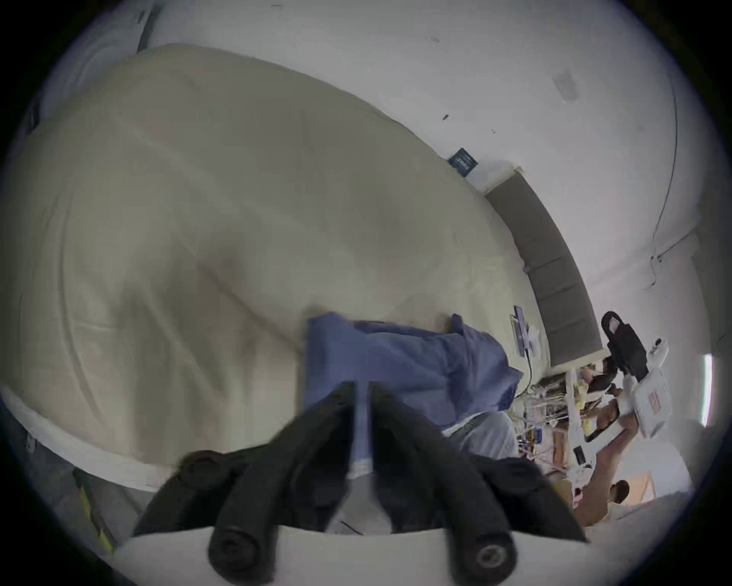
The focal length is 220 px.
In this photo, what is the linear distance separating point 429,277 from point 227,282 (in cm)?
29.4

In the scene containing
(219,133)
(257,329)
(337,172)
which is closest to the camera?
(257,329)

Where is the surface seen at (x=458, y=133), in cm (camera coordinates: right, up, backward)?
(50.8, 89.1, -91.4)

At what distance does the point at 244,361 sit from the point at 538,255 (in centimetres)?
124.5

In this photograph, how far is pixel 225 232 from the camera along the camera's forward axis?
0.172 meters

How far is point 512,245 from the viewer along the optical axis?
3.083 ft

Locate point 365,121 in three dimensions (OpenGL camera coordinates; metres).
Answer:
(-0.003, 0.517, -0.514)

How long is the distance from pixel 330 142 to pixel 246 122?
0.523 ft

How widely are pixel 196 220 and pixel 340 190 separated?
8.02 inches

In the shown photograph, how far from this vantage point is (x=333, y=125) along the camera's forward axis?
0.380 m

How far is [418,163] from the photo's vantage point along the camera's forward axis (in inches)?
23.29

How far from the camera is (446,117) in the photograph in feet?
2.731

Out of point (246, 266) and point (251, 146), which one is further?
point (251, 146)

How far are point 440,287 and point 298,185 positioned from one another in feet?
0.903

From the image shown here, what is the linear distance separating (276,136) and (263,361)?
32.1 centimetres

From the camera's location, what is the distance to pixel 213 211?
0.170 metres

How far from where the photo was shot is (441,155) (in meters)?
1.053

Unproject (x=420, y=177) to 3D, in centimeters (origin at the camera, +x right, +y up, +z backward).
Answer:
(14.8, 32.0, -53.1)

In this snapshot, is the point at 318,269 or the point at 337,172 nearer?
the point at 318,269

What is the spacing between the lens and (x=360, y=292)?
0.247 meters

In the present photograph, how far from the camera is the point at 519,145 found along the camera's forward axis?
91.5cm

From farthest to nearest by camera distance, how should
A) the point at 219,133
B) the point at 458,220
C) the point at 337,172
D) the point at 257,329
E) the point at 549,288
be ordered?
the point at 549,288 > the point at 458,220 > the point at 337,172 > the point at 219,133 > the point at 257,329
